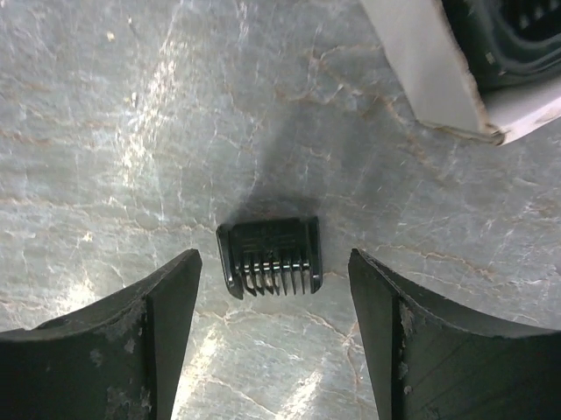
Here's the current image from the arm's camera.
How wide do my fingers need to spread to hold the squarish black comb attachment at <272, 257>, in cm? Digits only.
4.7
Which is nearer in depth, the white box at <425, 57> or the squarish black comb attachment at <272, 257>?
white box
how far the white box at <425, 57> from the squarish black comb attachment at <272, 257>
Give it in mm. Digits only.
101
